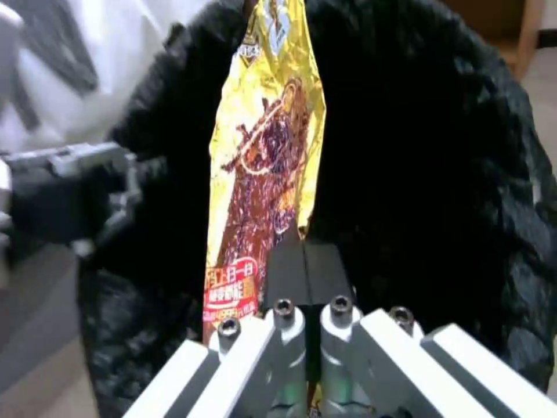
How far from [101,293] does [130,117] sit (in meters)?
0.09

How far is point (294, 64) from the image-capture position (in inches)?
6.12

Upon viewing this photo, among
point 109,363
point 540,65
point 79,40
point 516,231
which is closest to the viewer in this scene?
point 516,231

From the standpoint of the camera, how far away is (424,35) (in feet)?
0.59

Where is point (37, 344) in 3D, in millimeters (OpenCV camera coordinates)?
(-445, 192, 528)

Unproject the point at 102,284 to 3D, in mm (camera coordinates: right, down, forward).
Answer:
(-111, 37, 180)

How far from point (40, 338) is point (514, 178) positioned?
2.309 ft

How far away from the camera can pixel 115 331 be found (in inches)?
6.97

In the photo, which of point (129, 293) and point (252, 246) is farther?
point (129, 293)

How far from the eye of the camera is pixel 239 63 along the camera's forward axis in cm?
15.8

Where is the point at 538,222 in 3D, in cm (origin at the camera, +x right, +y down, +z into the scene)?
(12.1, 0.6, 13.3)

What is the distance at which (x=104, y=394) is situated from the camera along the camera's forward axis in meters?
0.16

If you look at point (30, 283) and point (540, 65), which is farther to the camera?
point (540, 65)

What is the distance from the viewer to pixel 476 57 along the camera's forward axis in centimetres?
15.8

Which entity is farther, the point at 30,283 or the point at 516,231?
the point at 30,283

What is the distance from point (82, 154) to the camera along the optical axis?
161 millimetres

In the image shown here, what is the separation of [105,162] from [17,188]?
0.145ft

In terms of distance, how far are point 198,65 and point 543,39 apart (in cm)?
139.0

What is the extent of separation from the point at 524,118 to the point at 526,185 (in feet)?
0.08

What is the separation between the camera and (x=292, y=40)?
6.10 inches

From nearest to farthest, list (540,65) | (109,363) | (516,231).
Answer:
(516,231)
(109,363)
(540,65)

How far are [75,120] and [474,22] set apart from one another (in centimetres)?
130.6

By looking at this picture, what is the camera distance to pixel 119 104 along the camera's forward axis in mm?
472
